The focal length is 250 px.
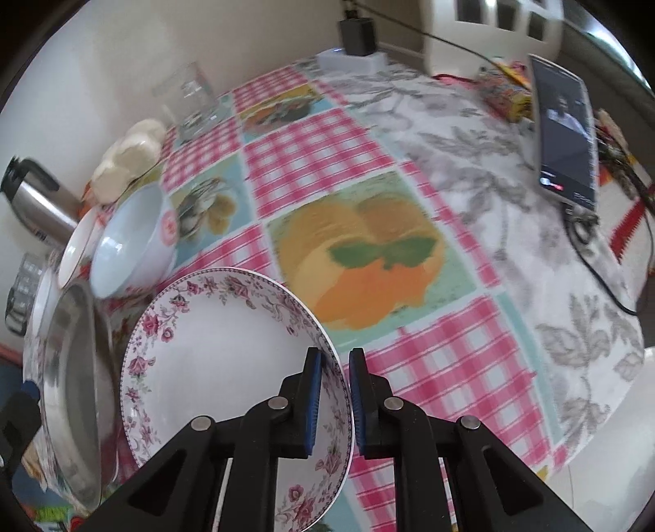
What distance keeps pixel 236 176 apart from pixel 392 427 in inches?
9.78

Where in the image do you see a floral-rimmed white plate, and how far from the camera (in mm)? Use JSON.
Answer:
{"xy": [229, 360], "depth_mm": 149}

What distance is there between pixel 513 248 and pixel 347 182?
0.453 feet

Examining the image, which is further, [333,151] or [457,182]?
[333,151]

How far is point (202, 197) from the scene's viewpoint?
225 mm

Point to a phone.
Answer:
[565, 131]

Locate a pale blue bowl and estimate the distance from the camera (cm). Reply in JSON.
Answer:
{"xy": [131, 242], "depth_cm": 19.2}

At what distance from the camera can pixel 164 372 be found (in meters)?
0.154

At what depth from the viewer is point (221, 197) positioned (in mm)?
218

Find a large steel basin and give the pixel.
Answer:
(70, 393)

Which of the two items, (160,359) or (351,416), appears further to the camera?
(160,359)

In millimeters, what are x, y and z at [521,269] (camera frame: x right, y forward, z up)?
(131, 138, 13)

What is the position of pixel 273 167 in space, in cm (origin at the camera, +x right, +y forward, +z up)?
(-5.6, 21.6, 11.5)

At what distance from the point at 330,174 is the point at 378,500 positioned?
23.8 centimetres

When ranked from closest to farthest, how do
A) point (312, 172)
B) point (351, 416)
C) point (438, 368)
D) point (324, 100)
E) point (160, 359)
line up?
point (351, 416), point (438, 368), point (160, 359), point (312, 172), point (324, 100)

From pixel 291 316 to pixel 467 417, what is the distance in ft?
0.324

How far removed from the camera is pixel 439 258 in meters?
0.153

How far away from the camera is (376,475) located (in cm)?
11.0

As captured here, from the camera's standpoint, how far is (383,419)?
74 millimetres

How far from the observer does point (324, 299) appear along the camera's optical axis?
15.9 centimetres

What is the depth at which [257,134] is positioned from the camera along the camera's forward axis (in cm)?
24.7
